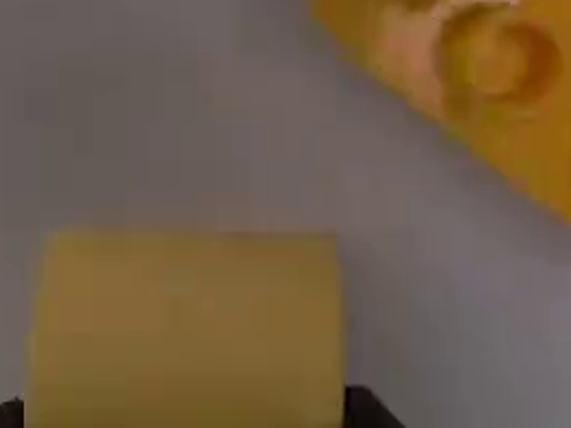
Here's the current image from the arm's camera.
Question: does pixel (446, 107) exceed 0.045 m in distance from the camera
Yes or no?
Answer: Yes

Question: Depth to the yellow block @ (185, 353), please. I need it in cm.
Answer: 8.1 cm

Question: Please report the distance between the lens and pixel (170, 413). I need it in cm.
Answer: 8.0 cm

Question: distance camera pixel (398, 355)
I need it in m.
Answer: 0.105 m

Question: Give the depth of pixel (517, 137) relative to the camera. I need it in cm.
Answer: 7.6 cm

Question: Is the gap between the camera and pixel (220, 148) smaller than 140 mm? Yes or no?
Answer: Yes

